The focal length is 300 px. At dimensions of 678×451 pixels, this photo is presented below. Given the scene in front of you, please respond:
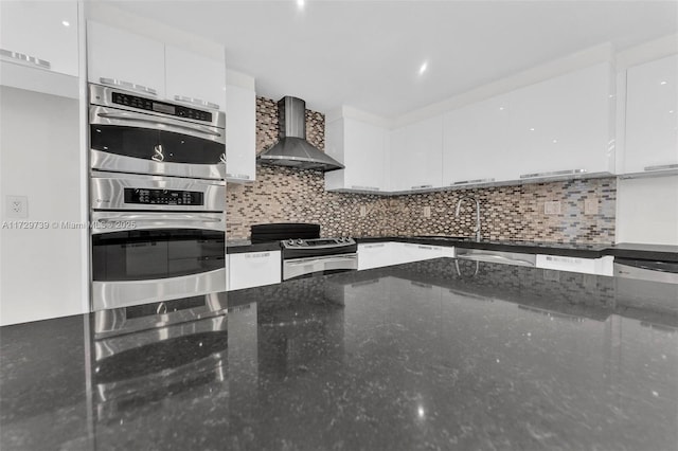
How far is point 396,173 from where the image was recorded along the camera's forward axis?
3.88 metres

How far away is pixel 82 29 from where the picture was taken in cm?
170

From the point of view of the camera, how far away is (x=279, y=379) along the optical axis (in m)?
0.38

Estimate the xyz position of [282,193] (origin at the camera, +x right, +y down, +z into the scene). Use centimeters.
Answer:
(-64, -37, 338)

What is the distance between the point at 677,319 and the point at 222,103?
103 inches

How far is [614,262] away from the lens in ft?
7.18

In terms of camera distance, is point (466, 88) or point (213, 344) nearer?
point (213, 344)

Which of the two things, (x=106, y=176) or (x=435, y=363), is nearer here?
(x=435, y=363)

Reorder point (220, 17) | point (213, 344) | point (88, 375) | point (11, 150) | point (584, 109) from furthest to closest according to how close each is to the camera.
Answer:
point (584, 109) → point (220, 17) → point (11, 150) → point (213, 344) → point (88, 375)

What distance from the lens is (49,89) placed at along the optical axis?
5.50 feet

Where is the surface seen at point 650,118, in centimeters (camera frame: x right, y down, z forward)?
(234, -81, 224)

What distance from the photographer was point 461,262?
1.38 m

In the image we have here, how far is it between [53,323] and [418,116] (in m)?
3.73

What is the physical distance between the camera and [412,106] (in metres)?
3.54

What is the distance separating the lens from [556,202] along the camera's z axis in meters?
2.85

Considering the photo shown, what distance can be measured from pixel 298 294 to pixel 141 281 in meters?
1.63

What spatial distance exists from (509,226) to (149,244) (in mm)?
3283

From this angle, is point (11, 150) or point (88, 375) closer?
point (88, 375)

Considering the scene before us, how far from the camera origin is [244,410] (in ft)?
1.03

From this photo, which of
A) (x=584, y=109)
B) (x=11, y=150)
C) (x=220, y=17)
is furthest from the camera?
(x=584, y=109)

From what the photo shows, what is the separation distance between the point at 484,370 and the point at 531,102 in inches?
118

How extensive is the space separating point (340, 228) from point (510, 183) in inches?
77.3

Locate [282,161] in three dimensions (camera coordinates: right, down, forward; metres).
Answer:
(-0.59, -0.67, 3.12)
